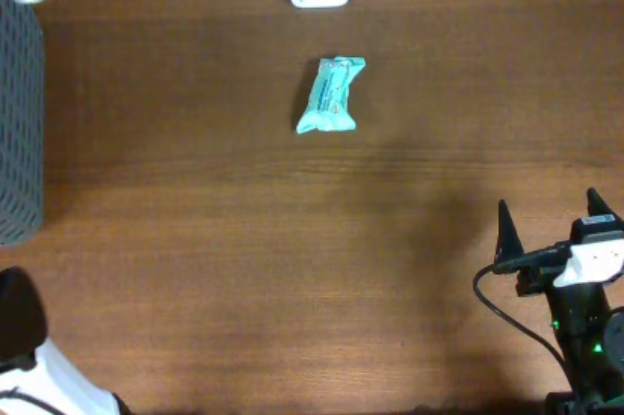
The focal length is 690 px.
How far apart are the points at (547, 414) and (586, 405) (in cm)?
5.6
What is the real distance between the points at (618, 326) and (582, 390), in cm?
11.1
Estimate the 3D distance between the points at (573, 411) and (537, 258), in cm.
14.6
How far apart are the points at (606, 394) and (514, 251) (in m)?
0.16
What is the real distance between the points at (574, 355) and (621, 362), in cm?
8.7
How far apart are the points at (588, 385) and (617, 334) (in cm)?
9.2
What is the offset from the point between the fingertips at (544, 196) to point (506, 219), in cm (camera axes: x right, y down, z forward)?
-5.0, 2.2, -2.8
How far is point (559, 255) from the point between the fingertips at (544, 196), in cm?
8.7
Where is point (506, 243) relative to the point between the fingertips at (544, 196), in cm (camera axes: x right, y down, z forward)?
-5.7, 4.5, -5.3
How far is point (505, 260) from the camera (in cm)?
70.8
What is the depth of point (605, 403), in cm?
64.9
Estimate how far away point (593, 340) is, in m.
0.62
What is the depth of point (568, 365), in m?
0.68
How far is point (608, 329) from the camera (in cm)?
60.3
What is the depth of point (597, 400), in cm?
63.0
